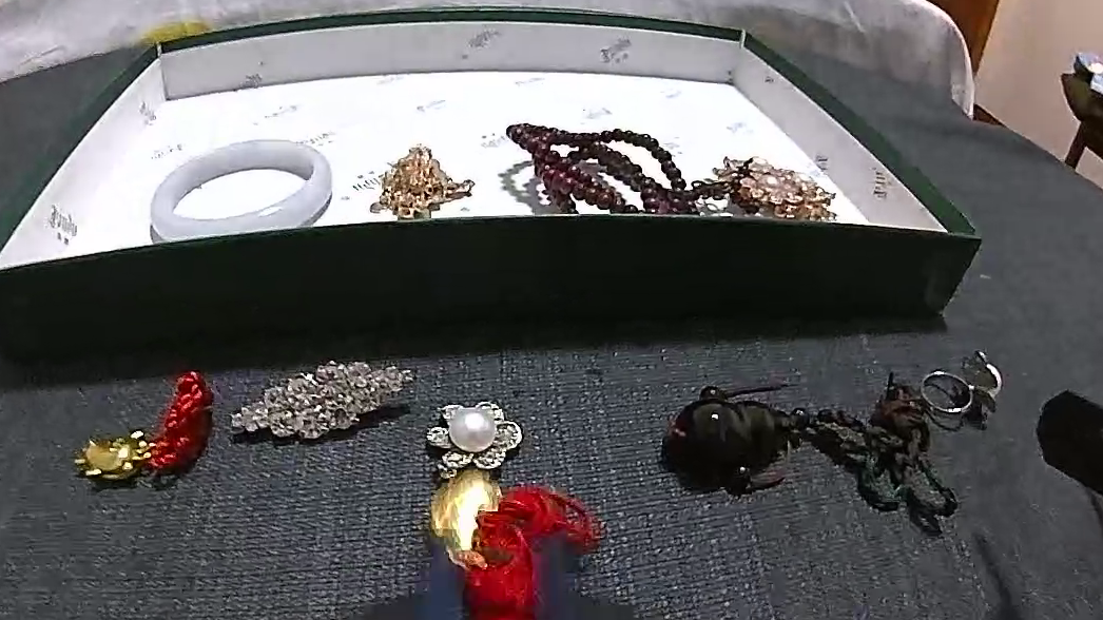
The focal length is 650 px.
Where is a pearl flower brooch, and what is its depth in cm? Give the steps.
Location: (478, 437)
Opposite edges: (429, 445), (520, 428)
Span in the image = sqrt((520 - 429)**2 + (445 - 428)**2) = 93 px
Physical span ~ 2.2 cm
Depth = focal length * physical span / span in the image = 650 * 2.2 / 93 = 15.4 cm
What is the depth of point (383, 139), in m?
0.26
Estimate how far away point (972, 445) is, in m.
0.16
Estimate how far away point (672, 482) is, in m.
0.15
